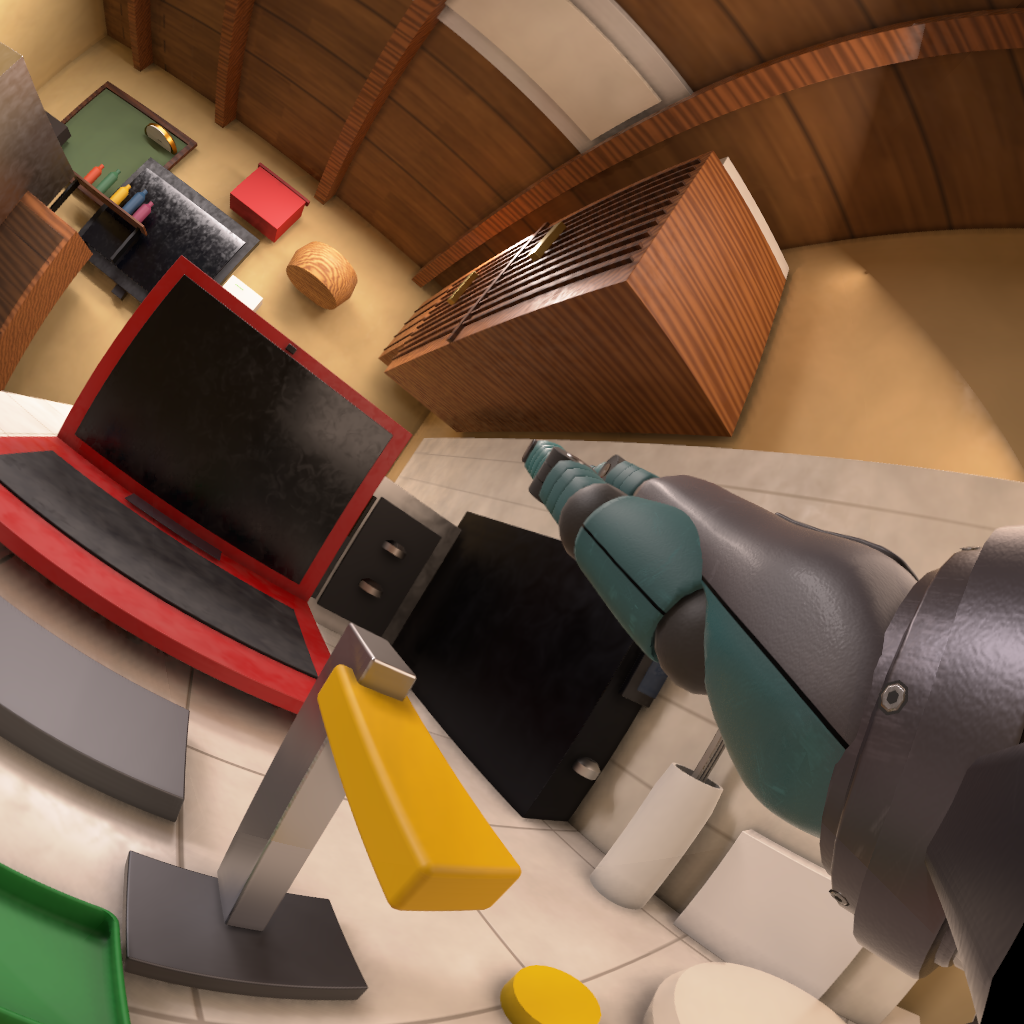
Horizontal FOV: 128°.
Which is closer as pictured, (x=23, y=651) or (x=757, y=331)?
(x=23, y=651)

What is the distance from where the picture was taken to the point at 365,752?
0.152 m

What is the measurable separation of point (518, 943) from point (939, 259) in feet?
6.392

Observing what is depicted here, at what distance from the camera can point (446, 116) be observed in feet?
5.341

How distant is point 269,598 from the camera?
0.798 metres

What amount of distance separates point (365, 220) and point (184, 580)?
10.454 ft

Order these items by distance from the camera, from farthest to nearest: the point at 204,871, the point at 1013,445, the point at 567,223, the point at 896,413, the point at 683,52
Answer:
the point at 567,223, the point at 683,52, the point at 896,413, the point at 1013,445, the point at 204,871

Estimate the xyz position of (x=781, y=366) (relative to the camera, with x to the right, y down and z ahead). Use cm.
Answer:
(83.2, -44.9, 119.2)

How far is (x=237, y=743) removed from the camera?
1.335ft

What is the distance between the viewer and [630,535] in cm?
9.5

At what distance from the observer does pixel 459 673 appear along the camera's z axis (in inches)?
38.26

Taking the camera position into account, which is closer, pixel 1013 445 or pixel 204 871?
pixel 204 871

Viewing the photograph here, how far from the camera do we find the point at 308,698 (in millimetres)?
231

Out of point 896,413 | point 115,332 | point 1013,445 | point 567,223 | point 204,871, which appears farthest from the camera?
point 115,332

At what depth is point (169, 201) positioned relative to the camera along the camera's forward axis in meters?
1.872

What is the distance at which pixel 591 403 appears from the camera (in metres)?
1.484

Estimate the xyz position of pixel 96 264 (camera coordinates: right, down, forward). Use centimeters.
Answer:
(-262.1, -156.1, 171.3)

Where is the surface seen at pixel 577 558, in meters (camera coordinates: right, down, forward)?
(0.016, 0.011, 0.110)

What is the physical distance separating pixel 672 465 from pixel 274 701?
0.951 meters

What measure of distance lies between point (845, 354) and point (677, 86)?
3.592 feet

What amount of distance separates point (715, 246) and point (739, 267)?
0.139 metres

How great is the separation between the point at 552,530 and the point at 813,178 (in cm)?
159.9

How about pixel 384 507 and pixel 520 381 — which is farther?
pixel 520 381
